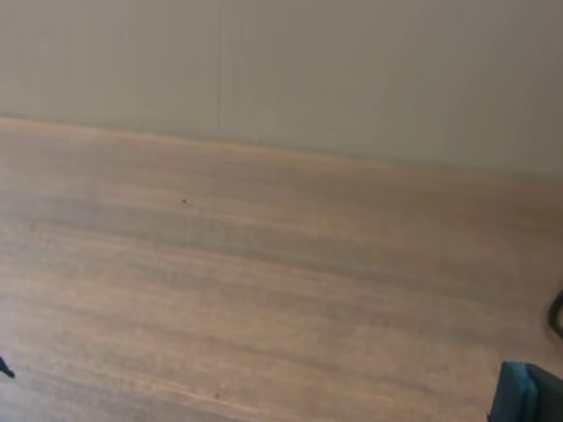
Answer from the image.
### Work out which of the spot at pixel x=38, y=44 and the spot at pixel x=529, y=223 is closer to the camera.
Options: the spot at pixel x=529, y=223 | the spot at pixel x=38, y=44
the spot at pixel x=529, y=223

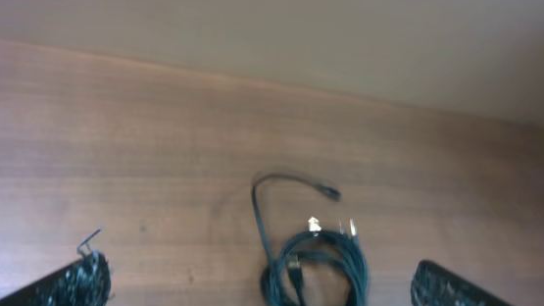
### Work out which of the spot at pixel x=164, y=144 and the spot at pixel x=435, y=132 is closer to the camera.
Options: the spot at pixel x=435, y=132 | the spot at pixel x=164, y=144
the spot at pixel x=164, y=144

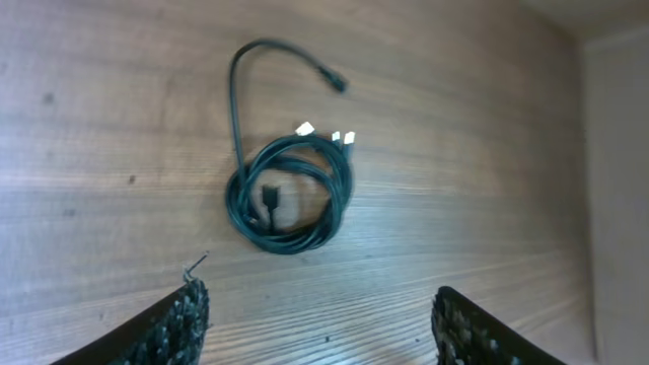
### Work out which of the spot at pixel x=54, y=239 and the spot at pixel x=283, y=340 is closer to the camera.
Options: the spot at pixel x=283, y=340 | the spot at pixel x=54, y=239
the spot at pixel x=54, y=239

